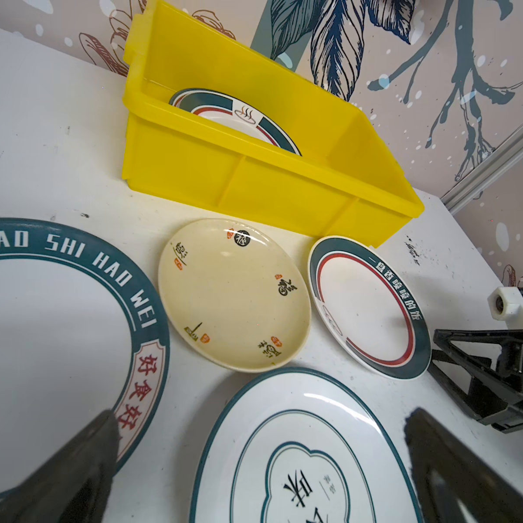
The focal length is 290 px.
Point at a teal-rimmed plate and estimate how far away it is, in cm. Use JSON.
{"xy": [215, 106], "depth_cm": 42.7}
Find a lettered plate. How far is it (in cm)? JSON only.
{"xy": [299, 460], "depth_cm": 21.8}
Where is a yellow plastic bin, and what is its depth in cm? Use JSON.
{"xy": [339, 189], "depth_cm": 33.2}
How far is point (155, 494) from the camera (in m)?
0.17
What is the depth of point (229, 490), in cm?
18.5
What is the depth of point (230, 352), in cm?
24.1
